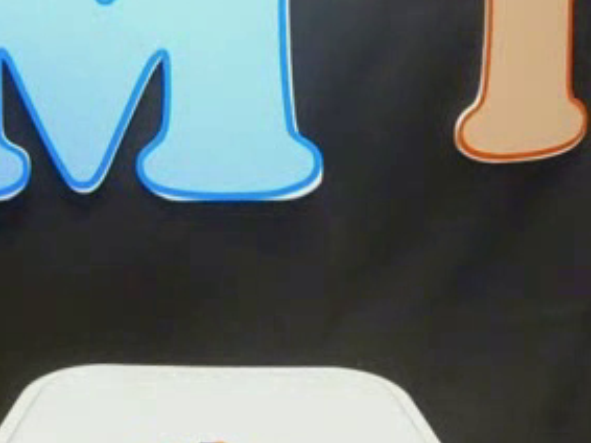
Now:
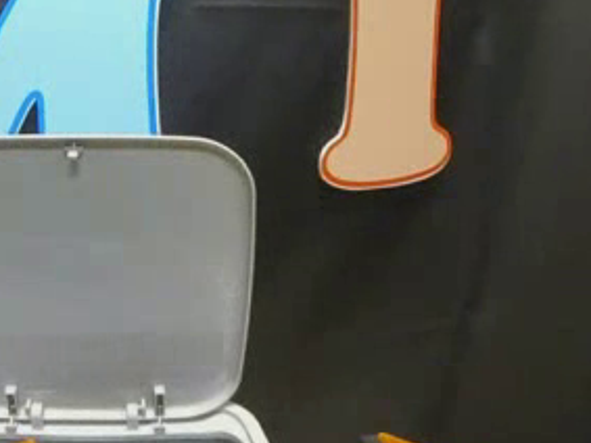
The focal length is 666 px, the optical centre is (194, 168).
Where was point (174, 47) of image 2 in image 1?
[307, 5]
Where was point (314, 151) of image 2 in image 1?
[449, 120]
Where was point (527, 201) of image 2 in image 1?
out of view
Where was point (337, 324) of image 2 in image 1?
[469, 308]
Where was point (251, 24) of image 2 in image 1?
out of view
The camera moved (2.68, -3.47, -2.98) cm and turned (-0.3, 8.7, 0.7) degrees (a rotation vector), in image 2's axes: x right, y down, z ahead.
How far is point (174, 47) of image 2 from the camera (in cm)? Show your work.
Match in image 1: (307, 5)
Lens distortion: too large to triangulate
Depth ≈ 56.2 cm
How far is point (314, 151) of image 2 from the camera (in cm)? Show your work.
Match in image 1: (449, 120)
Lens distortion: too large to triangulate
Depth ≈ 59.9 cm
